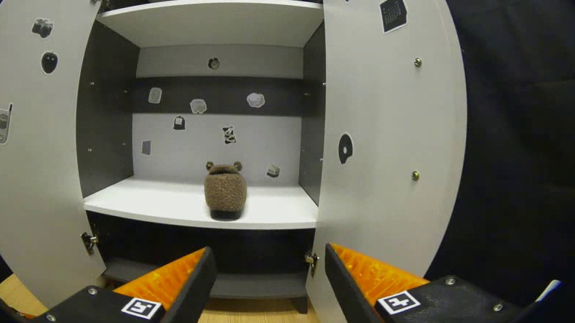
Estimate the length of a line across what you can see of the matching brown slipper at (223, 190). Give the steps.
Actual size ≈ 7.7 cm
Opposite edges: (204, 191), (247, 190)
Apparent size = √((247 − 204)² + (191 − 190)²) = 43 px
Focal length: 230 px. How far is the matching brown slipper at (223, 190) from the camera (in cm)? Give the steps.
Distance from the camera = focal length × actual size ÷ apparent size = 230 × 7.7 ÷ 43 = 41.2 cm
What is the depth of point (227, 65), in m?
0.651
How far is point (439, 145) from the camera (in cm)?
13.9
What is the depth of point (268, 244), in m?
0.609
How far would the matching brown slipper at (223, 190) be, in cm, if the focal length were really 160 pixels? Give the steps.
Distance from the camera = focal length × actual size ÷ apparent size = 160 × 7.7 ÷ 43 = 28.7 cm
